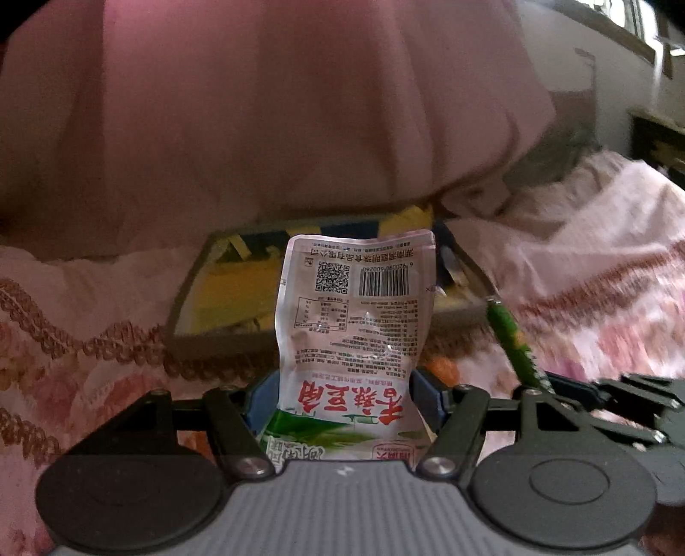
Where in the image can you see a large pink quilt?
(278, 119)

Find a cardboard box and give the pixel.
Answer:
(189, 294)

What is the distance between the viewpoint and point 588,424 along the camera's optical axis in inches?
2.49

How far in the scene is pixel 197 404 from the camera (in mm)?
90

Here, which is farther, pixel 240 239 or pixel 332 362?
pixel 240 239

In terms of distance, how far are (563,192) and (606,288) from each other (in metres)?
0.28

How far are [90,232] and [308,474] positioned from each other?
29.84 inches

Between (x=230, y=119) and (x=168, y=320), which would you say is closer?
(x=168, y=320)

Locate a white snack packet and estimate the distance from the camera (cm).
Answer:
(355,308), 16.3 cm

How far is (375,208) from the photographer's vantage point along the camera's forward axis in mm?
533

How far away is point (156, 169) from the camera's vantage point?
499 mm

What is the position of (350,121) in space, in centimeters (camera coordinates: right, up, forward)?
(0.7, 28.7, 46.5)

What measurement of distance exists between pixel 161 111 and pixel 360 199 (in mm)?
409

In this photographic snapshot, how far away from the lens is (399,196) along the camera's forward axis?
20.38 inches

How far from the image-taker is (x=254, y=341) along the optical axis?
0.926 feet

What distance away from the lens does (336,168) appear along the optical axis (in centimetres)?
51.7

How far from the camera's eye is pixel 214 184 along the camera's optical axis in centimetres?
55.1

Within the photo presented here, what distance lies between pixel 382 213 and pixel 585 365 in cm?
40.0

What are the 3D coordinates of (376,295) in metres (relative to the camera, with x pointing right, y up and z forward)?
(0.015, 0.000, 0.164)

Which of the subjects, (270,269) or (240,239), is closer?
(270,269)
